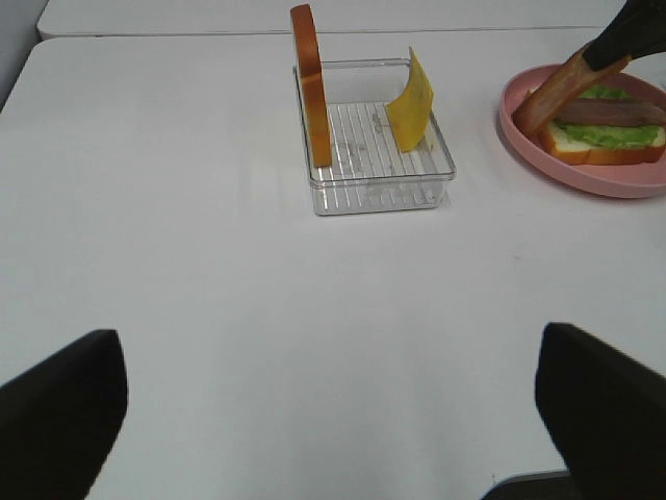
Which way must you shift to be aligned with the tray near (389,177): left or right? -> right
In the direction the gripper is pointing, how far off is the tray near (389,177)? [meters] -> about 0.329 m
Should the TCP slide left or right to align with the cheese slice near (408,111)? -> right
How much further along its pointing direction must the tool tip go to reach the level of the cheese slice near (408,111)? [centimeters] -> about 43.7 cm
